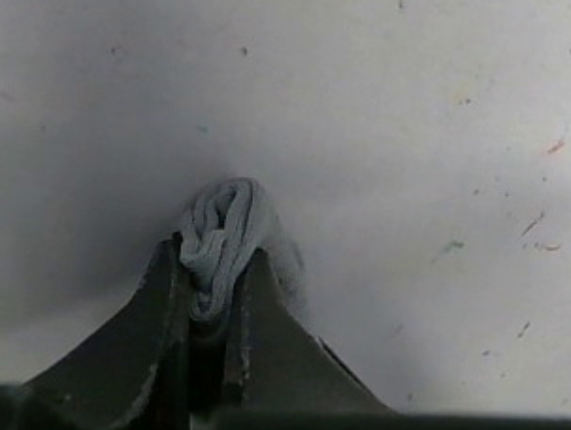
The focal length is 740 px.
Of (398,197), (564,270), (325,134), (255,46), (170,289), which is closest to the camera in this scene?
(170,289)

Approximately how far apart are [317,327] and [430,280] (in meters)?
0.037

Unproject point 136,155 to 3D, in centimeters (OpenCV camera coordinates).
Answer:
(-2.8, -1.1, 13.8)

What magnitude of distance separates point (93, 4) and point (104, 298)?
65 mm

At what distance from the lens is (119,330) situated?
3.84 inches

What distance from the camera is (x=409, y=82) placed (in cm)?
16.2

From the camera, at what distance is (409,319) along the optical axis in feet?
0.716

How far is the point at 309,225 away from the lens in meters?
0.173

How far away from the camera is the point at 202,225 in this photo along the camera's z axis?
15.0 cm

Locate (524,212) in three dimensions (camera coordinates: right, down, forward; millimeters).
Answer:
(69, -1, 215)

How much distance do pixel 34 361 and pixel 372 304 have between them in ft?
0.299

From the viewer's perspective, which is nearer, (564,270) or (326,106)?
(326,106)

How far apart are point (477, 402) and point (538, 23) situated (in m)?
0.151

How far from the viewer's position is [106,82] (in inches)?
4.96

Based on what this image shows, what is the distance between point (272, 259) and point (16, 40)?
77 millimetres

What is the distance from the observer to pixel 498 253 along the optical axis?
0.221 metres

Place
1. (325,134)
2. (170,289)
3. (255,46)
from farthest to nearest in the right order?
1. (325,134)
2. (255,46)
3. (170,289)

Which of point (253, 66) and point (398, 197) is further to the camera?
point (398, 197)

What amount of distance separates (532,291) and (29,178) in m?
0.173

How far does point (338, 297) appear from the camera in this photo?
195 millimetres

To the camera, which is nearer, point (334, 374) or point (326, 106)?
point (334, 374)

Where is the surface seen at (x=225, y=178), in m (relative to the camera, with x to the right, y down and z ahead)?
(-0.013, -0.008, 0.152)

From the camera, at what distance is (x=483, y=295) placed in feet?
0.757
